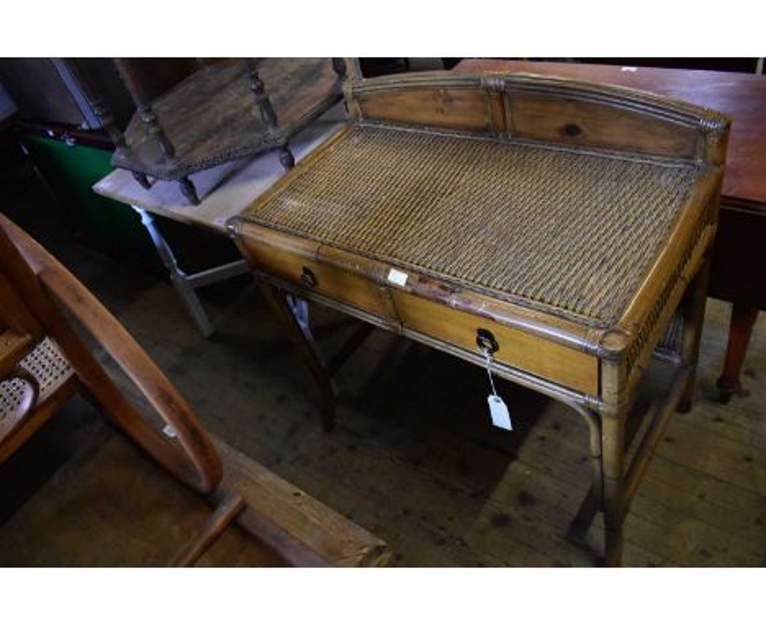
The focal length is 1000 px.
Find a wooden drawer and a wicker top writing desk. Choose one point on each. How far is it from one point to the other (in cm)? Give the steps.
Wooden drawer: pixel (506, 339), depth ≈ 181.8 cm
Wicker top writing desk: pixel (511, 239), depth ≈ 185.9 cm
Gap across the image ≈ 18.5 cm
Depth gap = 185.9 − 181.8 = 4.1 cm
Distance = √(gap across the image² + depth gap²) = √(18.5² + 4.1²) = 18.9 cm
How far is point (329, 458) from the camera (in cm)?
269.4
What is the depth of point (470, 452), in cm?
261.3
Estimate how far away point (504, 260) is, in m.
1.819
